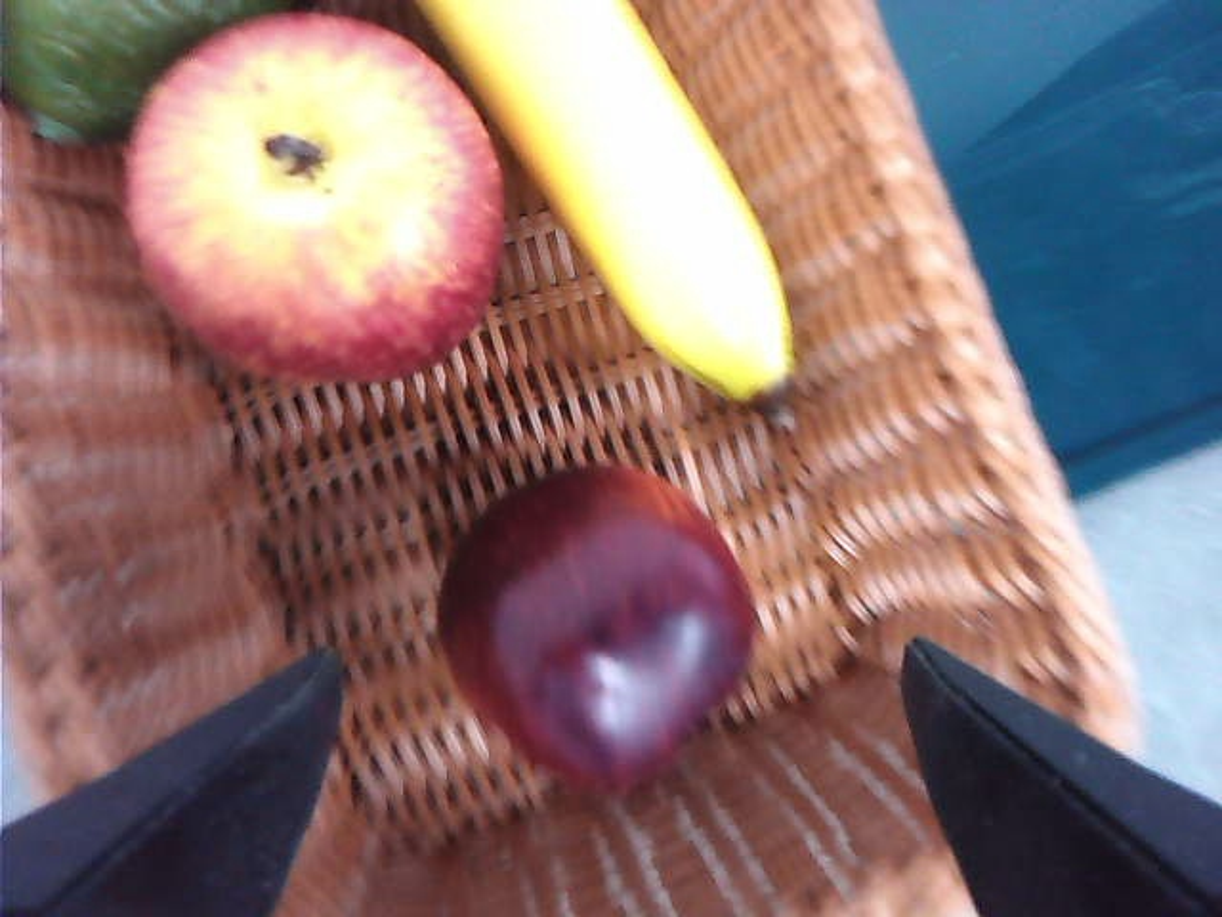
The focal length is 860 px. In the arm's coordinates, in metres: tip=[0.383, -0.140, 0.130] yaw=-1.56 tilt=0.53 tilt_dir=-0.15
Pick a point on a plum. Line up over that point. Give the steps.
Plum: pixel (598, 621)
Spot straight below the gripper: (615, 654)
Offset right in the image ≈ -0.003 m
Offset up in the image ≈ 0.006 m
Image right, in the arm's axes = (cos(yaw), sin(yaw)) = (cos(-1.56), sin(-1.56)) = (0.011, -1.000)
Image up, in the arm's axes = (-sin(yaw), cos(yaw)) = (1.000, 0.011)
Move = offset right × image right + offset up × image up = -0.003 × (0.011, -1.000) + 0.006 × (1.000, 0.011) = (0.006, 0.003) m
Target = tip + move = (0.383, -0.140) + (0.006, 0.003) = (0.389, -0.137) m
Length of the move = √(0.006² + 0.003²) = 0.007 m
Lined up to begin with (within 0.02 m)? 0.007 < 0.02, so yes
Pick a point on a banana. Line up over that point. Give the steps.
Banana: pixel (631, 190)
Spot straight below the gripper: (615, 654)
Offset right in the image ≈ 0.005 m
Offset up in the image ≈ 0.095 m
Image right, in the arm's axes = (cos(yaw), sin(yaw)) = (cos(-1.56), sin(-1.56)) = (0.011, -1.000)
Image up, in the arm's axes = (-sin(yaw), cos(yaw)) = (1.000, 0.011)
Move = offset right × image right + offset up × image up = 0.005 × (0.011, -1.000) + 0.095 × (1.000, 0.011) = (0.095, -0.004) m
Target = tip + move = (0.383, -0.140) + (0.095, -0.004) = (0.478, -0.144) m
Length of the move = √(0.095² + (-0.004)²) = 0.095 m
Lined up to begin with (within 0.02 m)? 0.095 ≥ 0.02, so no
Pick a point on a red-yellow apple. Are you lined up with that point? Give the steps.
Red-yellow apple: pixel (314, 190)
Spot straight below the gripper: (615, 654)
Offset right in the image ≈ -0.052 m
Offset up in the image ≈ 0.080 m
Image right, in the arm's axes = (cos(yaw), sin(yaw)) = (cos(-1.56), sin(-1.56)) = (0.011, -1.000)
Image up, in the arm's axes = (-sin(yaw), cos(yaw)) = (1.000, 0.011)
Move = offset right × image right + offset up × image up = -0.052 × (0.011, -1.000) + 0.080 × (1.000, 0.011) = (0.079, 0.053) m
Target = tip + move = (0.383, -0.140) + (0.079, 0.053) = (0.462, -0.087) m
Length of the move = √(0.079² + 0.053²) = 0.095 m
Lined up (within 0.02 m)? 0.095 ≥ 0.02, so no
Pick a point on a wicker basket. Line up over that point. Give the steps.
Wicker basket: pixel (915, 478)
Spot straight below the gripper: (615, 654)
Offset right in the image ≈ 0.069 m
Offset up in the image ≈ 0.036 m
Image right, in the arm's axes = (cos(yaw), sin(yaw)) = (cos(-1.56), sin(-1.56)) = (0.011, -1.000)
Image up, in the arm's axes = (-sin(yaw), cos(yaw)) = (1.000, 0.011)
Move = offset right × image right + offset up × image up = 0.069 × (0.011, -1.000) + 0.036 × (1.000, 0.011) = (0.037, -0.069) m
Target = tip + move = (0.383, -0.140) + (0.037, -0.069) = (0.420, -0.209) m
Length of the move = √(0.037² + (-0.069)²) = 0.078 m
Lined up to begin with (within 0.02 m)? 0.078 ≥ 0.02, so no
